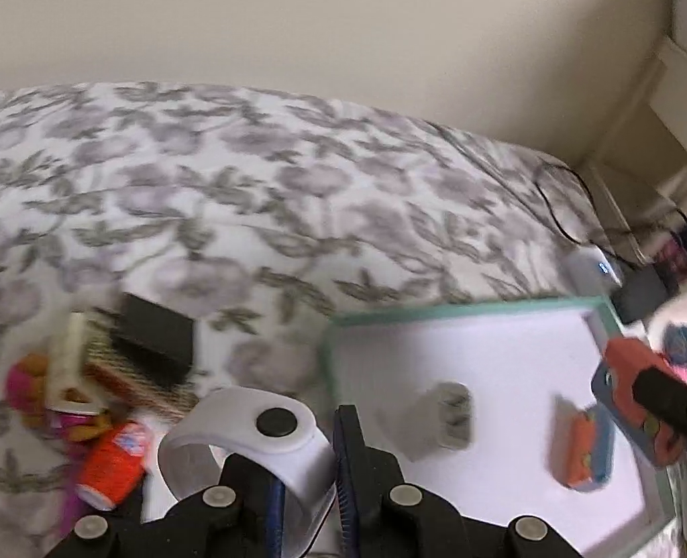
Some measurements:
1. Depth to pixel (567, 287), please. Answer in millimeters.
Maybe 389 mm.
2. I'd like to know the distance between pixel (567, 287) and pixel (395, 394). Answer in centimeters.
Around 24.3 cm, point to point.
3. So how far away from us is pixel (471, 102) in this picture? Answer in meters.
0.520 m from the camera.
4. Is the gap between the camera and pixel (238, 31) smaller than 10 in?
no
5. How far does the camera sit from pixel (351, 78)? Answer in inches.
Pixel (351, 78) sits about 18.8 in away.
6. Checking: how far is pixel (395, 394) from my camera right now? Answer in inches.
About 10.7 in.
